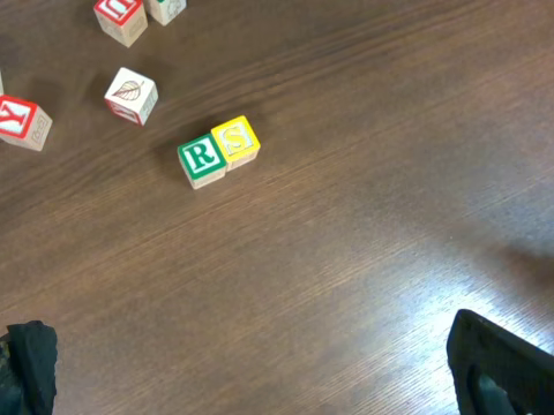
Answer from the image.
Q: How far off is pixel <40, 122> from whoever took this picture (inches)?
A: 11.1
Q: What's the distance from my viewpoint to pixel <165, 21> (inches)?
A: 13.1
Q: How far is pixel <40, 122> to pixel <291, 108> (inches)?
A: 8.3
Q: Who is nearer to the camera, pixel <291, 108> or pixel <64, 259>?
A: pixel <64, 259>
